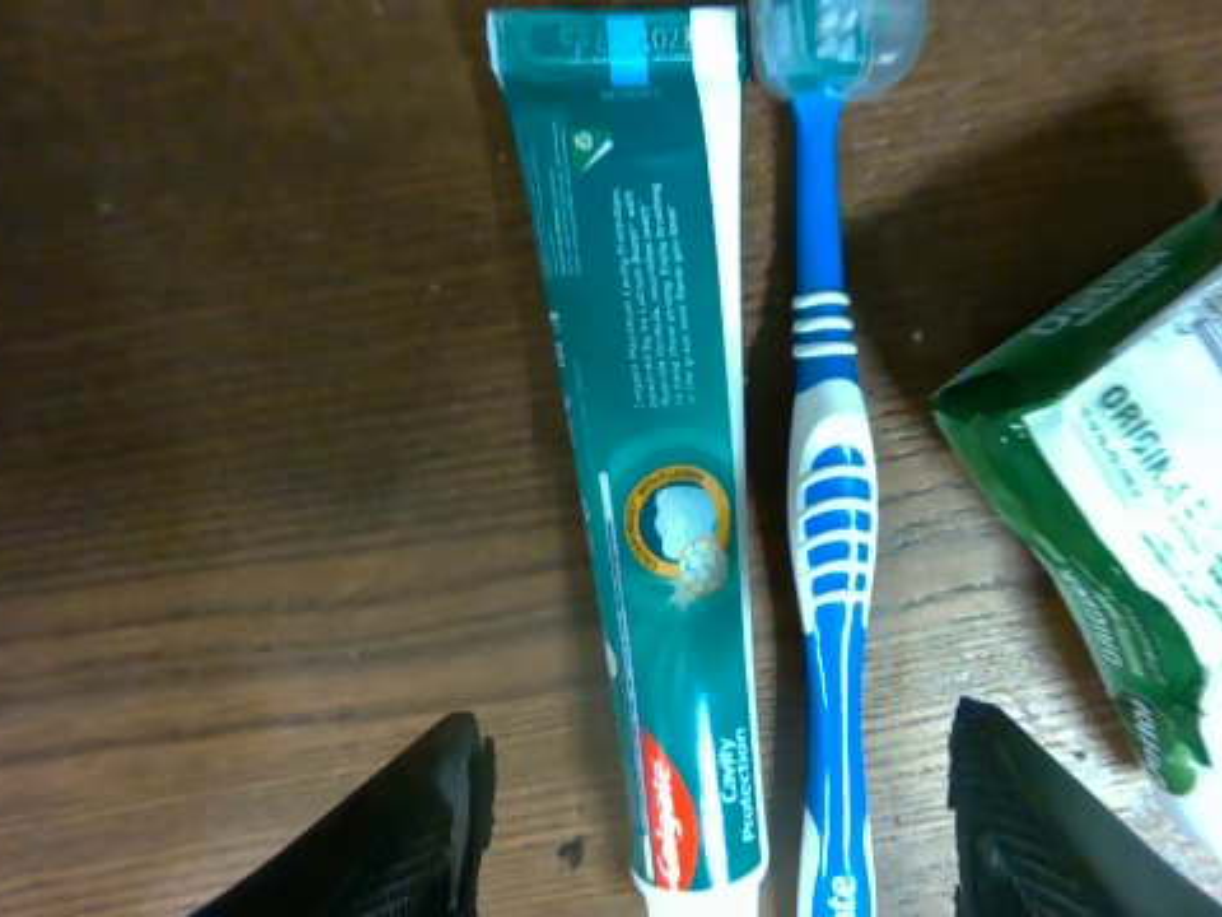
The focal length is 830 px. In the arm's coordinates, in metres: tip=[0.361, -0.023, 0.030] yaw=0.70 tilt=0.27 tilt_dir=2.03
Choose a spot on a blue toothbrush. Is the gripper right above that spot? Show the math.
Blue toothbrush: at (838, 47)
Spot straight below the gripper: (676, 676)
Gap right in the picture ≈ 0.022 m
Gap up in the picture ≈ 0.086 m
Picture right, in the arm's axes = (cos(yaw), sin(yaw)) = (cos(0.70), sin(0.70)) = (0.765, 0.644)
Picture up, in the arm's axes = (-sin(yaw), cos(yaw)) = (-0.644, 0.765)
Move = gap right × picture right + gap up × picture up = 0.022 × (0.765, 0.644) + 0.086 × (-0.644, 0.765) = (-0.039, 0.080) m
Goal = tip + move = (0.361, -0.023) + (-0.039, 0.080) = (0.322, 0.057) m
Distance to move = √((-0.039)² + 0.080²) = 0.089 m
Lined up (within 0.02 m)? 0.089 ≥ 0.02, so no
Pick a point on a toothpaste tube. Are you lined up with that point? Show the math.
Toothpaste tube: at (619, 80)
Spot straight below the gripper: (676, 676)
Gap right in the picture ≈ -0.008 m
Gap up in the picture ≈ 0.081 m
Picture right, in the arm's axes = (cos(yaw), sin(yaw)) = (cos(0.70), sin(0.70)) = (0.765, 0.644)
Picture up, in the arm's axes = (-sin(yaw), cos(yaw)) = (-0.644, 0.765)
Move = gap right × picture right + gap up × picture up = -0.008 × (0.765, 0.644) + 0.081 × (-0.644, 0.765) = (-0.058, 0.057) m
Goal = tip + move = (0.361, -0.023) + (-0.058, 0.057) = (0.303, 0.034) m
Distance to move = √((-0.058)² + 0.057²) = 0.081 m
Lined up (within 0.02 m)? 0.081 ≥ 0.02, so no
